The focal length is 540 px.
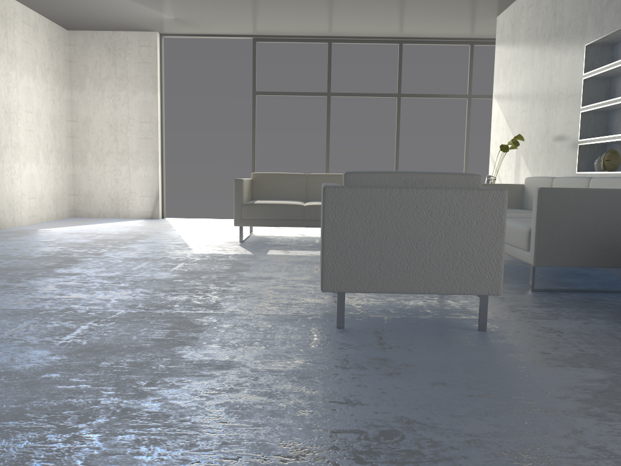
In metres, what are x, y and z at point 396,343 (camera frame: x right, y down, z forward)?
(0.33, 0.42, 2.06)

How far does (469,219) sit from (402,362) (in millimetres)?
680

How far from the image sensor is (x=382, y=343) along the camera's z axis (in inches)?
80.9

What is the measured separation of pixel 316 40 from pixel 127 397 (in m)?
6.57

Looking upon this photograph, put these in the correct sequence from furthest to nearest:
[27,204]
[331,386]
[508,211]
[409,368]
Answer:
[27,204], [508,211], [409,368], [331,386]

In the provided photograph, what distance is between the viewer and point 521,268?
3.84m

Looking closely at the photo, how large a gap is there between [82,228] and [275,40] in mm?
3525

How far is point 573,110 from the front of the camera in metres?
4.32

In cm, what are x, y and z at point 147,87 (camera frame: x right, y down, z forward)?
(-219, -196, 723)

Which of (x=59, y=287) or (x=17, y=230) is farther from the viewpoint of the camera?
(x=17, y=230)

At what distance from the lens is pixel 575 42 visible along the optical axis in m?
4.30

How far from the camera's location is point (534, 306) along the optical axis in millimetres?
2695

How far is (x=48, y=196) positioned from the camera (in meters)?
6.75

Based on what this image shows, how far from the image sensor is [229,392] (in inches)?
61.9

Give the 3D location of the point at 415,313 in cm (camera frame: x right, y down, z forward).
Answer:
(49, 38, 252)

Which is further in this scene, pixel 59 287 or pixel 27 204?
pixel 27 204

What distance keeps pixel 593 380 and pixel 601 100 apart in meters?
3.18

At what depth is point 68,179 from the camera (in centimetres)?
728

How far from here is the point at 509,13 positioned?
5.82 meters

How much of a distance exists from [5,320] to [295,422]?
1.55 metres

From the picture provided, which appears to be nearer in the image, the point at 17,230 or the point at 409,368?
the point at 409,368

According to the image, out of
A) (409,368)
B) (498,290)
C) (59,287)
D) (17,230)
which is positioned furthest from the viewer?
(17,230)

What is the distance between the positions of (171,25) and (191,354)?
19.5 feet
